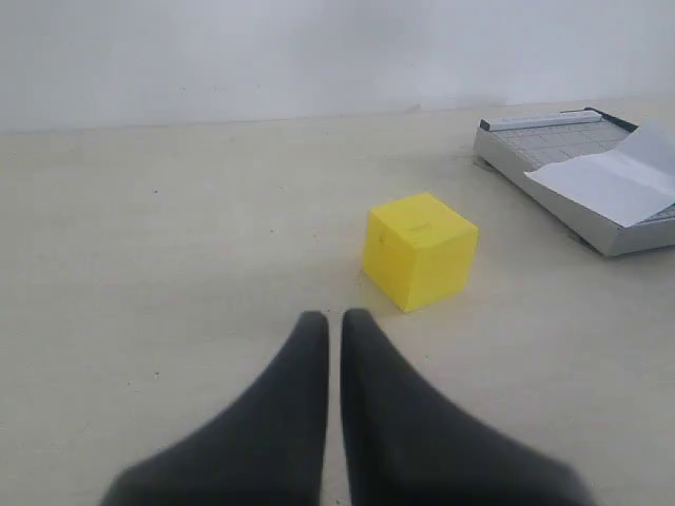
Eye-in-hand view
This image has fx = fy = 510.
Distance from the point at (137, 451) to the cube at (419, 251)? Answer in a sentence.
The segment joining the cube at (419, 251) and the point at (137, 451) has a length of 21.2 cm.
Which object has the greater depth, the cube at (419, 251) or the point at (137, 451)? Answer in a sentence.
Depth comparison of the cube at (419, 251) and the point at (137, 451): the farther is the cube at (419, 251).
Find the depth of the point at (523, 326). Answer in a sentence.
From the viewpoint of this photo, the point at (523, 326) is 38.0 cm away.
Depth to the point at (486, 248), please. Answer in a sentence.
In camera coordinates, the point at (486, 248) has a depth of 46.2 cm.
camera distance: the point at (622, 112) less than the point at (454, 201)?
No
Taking 88 cm as the threshold, is the point at (367, 119) beyond it from the camera?
No
